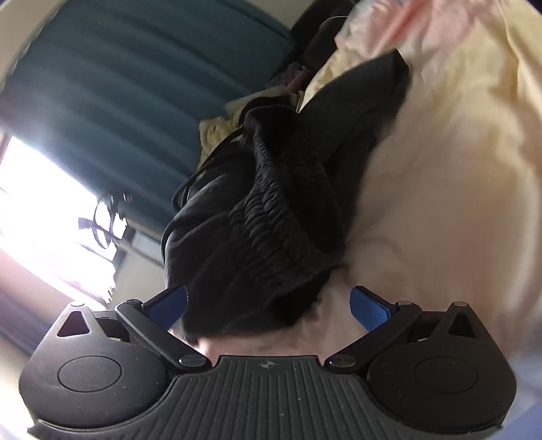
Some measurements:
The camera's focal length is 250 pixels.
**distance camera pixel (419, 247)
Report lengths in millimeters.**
132 mm

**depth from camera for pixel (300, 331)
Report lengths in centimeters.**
18.7 cm

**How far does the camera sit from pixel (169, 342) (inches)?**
2.7 in

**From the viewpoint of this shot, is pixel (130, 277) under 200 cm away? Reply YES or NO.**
YES

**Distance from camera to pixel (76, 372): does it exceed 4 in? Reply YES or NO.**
NO

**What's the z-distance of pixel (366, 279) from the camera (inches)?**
6.1 in

